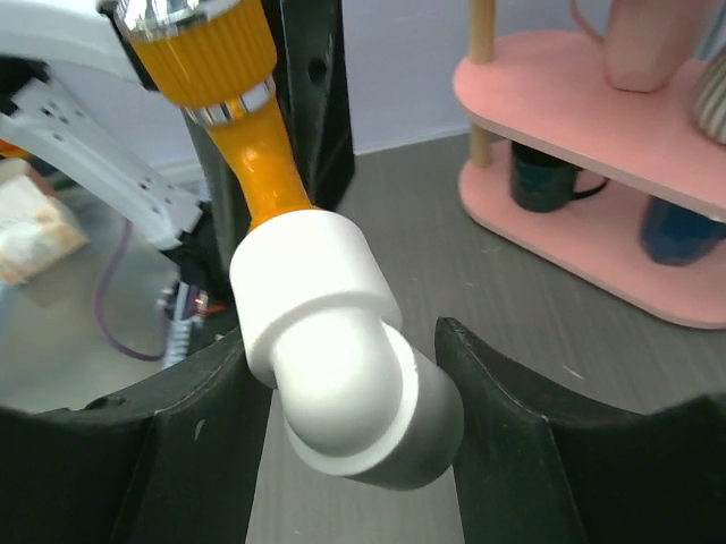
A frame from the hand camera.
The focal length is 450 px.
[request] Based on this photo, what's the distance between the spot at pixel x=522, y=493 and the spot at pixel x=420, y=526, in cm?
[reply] They're about 42.3 cm apart.
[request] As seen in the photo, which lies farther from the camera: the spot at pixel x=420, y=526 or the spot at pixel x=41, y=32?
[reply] The farther one is the spot at pixel x=420, y=526.
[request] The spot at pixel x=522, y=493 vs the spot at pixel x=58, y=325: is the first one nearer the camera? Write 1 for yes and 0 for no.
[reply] 1
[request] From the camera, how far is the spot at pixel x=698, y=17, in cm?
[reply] About 36.9 cm.
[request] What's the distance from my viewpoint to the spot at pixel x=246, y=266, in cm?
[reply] The depth is 11.5 cm.
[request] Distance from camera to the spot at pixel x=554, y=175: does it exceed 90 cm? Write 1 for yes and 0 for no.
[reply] 0
